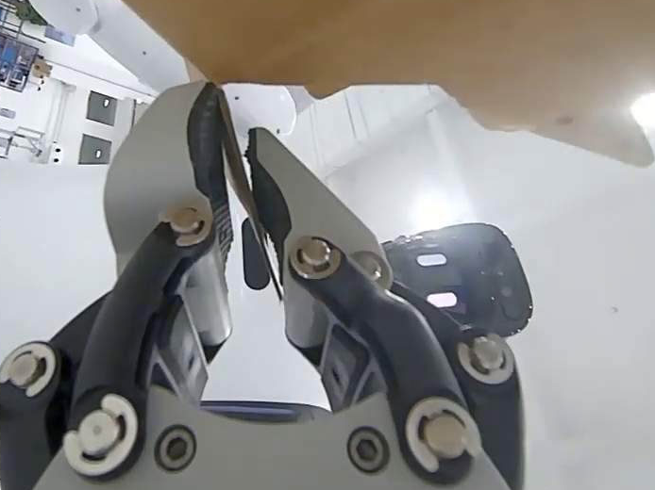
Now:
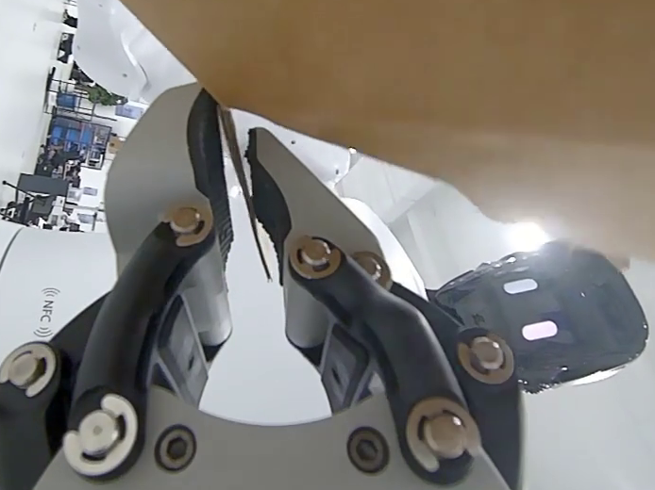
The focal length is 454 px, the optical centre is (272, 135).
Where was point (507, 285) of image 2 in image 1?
[420, 258]
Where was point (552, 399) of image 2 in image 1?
hidden
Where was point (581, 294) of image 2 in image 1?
[481, 272]
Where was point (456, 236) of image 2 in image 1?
[369, 205]
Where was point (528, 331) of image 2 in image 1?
[430, 298]
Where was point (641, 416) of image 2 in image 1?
hidden
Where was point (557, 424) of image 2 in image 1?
hidden
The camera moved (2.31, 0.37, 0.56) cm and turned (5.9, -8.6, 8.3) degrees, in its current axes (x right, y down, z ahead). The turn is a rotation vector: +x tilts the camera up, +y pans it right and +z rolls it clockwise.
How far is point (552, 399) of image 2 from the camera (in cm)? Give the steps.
Same point in image 1: hidden, so can't triangulate
Depth ≈ 399.8 cm
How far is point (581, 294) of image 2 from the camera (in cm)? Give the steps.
Same point in image 1: (481, 272)
Lens distortion: too large to triangulate
Depth ≈ 49.7 cm
